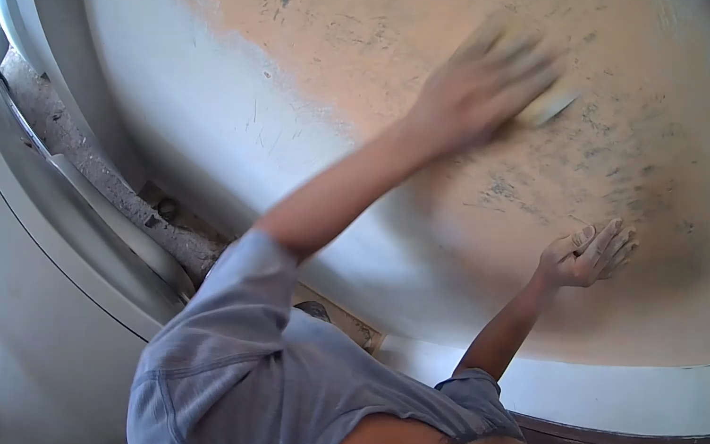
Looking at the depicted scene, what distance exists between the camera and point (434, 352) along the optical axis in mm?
1243

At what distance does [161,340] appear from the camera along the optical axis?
0.15 m

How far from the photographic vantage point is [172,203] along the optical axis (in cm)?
156.3

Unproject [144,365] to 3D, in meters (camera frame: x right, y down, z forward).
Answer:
(-0.139, 0.092, 0.135)

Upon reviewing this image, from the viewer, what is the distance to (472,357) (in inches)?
16.86

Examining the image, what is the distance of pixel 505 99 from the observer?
7.67 inches

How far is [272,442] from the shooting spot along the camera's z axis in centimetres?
13.5

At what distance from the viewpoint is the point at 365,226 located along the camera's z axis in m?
0.59

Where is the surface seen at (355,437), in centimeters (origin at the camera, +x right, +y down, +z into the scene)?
(0.1, 14.6, 15.7)

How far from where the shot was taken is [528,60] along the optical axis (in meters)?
0.17

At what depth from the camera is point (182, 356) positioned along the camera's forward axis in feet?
0.49
